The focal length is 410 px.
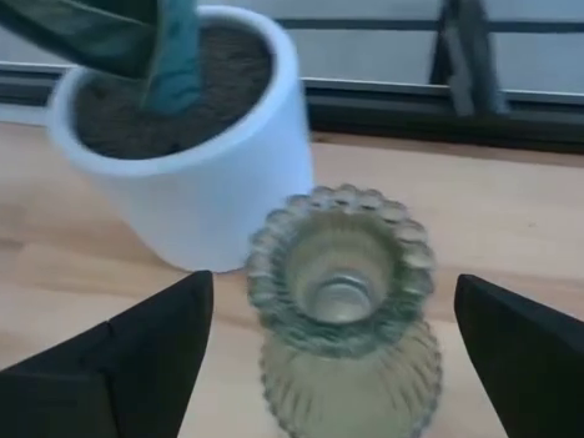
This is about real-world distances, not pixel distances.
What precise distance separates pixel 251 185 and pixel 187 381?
77 millimetres

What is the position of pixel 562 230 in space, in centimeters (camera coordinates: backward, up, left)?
(-17.5, -0.5, -11.8)

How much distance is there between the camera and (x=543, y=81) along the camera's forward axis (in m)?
0.210

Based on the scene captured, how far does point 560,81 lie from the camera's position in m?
0.211

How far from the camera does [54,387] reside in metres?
0.048

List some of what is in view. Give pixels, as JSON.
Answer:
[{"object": "green glass holder", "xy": [343, 311]}]

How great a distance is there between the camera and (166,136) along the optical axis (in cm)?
14.1

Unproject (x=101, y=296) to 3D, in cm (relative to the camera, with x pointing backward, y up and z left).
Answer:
(-19.3, -3.7, 9.0)

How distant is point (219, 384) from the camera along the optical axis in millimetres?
162

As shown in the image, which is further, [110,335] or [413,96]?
[413,96]

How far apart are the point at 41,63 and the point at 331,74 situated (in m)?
0.203

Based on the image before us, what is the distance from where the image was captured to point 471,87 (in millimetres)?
192

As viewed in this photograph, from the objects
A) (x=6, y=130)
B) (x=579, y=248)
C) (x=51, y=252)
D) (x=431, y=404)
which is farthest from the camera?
(x=6, y=130)

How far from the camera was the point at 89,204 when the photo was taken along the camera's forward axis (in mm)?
226

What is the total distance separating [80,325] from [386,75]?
201 mm

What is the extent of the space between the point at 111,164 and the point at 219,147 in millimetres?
36

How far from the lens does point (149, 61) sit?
117mm

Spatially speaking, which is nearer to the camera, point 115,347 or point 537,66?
point 115,347
